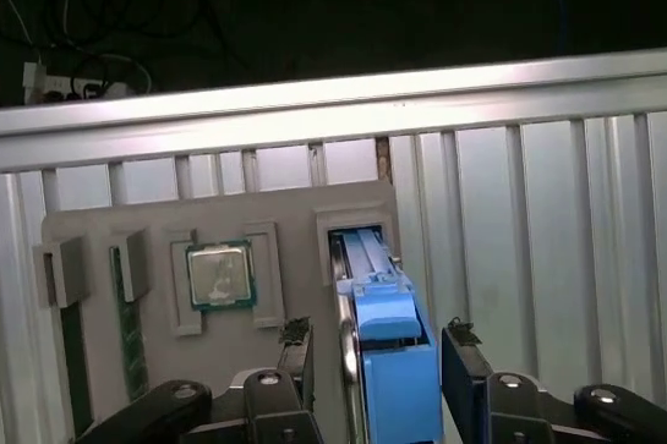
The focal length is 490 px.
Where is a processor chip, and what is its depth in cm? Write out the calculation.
Pixel: (220, 277)
Endpoints: (188, 280), (253, 271)
Size in pixels = sqrt((253 - 188)^2 + (280 - 271)^2) = 66 px
True size ≈ 3.6 cm
Depth = focal length * true size / size in pixels = 490 * 3.6 / 66 = 26.7 cm
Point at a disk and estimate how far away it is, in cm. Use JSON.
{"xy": [392, 384], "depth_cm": 13.2}
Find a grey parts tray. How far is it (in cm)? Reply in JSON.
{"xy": [105, 225], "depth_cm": 27.6}
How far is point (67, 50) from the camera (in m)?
1.088
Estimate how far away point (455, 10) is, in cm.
110.8
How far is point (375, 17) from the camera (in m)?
1.099
